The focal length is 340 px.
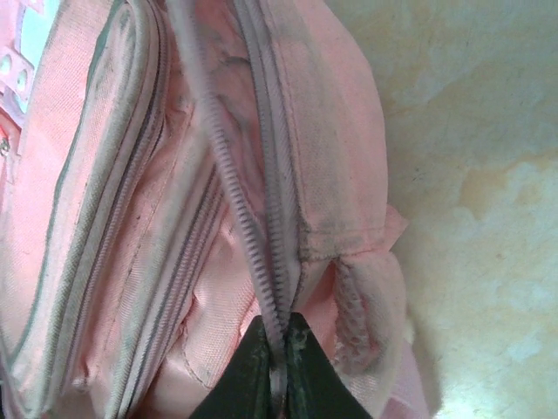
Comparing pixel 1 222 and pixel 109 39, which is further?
pixel 1 222

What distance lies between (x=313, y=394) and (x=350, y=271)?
1.80 inches

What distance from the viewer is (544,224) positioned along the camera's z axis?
12.0cm

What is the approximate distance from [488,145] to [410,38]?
0.170 feet

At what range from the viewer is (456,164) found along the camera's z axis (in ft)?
0.433

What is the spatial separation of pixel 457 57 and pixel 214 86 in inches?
3.58

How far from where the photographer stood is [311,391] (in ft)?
0.203

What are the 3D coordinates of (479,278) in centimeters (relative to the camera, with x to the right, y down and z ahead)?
(7.8, 2.7, 13.3)

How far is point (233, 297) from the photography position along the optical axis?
5.26 inches

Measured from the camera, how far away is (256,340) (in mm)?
77

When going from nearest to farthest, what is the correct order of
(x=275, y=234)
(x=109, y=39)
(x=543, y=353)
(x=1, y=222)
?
(x=275, y=234)
(x=543, y=353)
(x=109, y=39)
(x=1, y=222)

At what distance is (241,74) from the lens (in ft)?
0.375

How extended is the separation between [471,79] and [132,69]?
137mm

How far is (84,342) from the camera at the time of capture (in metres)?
0.170

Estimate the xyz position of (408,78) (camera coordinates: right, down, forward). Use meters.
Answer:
(0.052, -0.053, 0.137)

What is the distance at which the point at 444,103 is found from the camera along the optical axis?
13.1 centimetres

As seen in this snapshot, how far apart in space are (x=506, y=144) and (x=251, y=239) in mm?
99

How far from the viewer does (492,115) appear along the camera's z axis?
0.123 meters

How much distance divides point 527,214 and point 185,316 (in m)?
0.142

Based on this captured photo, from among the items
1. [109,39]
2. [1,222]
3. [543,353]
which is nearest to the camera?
[543,353]

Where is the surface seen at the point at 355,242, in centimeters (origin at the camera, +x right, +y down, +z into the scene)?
(2.3, 1.0, 10.7)

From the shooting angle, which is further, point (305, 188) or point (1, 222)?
point (1, 222)
